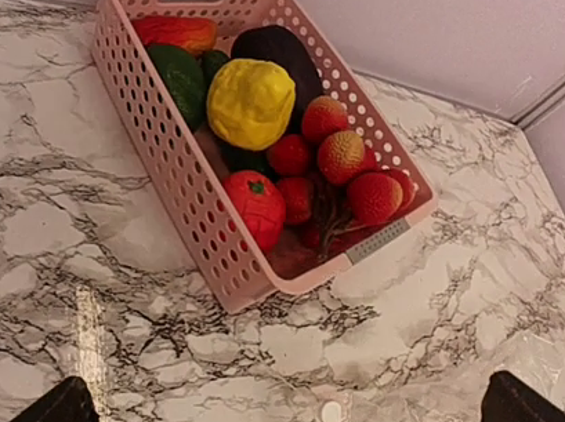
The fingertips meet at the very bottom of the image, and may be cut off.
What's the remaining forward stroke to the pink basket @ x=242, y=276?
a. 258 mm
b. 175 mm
b
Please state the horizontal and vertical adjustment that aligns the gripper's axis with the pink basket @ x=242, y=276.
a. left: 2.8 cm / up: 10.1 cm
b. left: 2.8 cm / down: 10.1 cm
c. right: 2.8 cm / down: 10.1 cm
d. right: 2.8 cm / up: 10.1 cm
b
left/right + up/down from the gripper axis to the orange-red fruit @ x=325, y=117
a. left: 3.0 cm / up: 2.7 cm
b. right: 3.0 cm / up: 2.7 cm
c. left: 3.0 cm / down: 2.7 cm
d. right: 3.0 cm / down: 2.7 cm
d
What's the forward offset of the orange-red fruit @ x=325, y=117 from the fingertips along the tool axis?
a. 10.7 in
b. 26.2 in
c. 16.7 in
a
